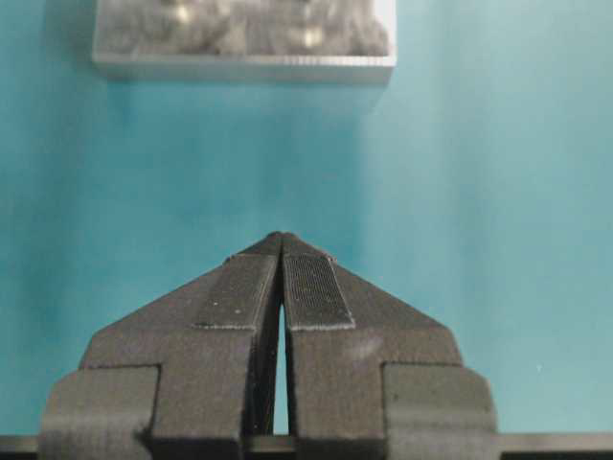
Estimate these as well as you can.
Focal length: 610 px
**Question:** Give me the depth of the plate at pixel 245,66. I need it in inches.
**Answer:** Around 12.1 in.

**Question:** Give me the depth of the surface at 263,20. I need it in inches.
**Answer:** Around 12.1 in.

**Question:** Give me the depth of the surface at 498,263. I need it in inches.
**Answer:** Around 11.8 in.

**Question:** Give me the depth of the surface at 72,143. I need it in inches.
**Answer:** Around 12.5 in.

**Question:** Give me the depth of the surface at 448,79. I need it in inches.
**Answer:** Around 12.8 in.

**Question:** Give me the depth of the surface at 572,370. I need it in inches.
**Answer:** Around 11.4 in.

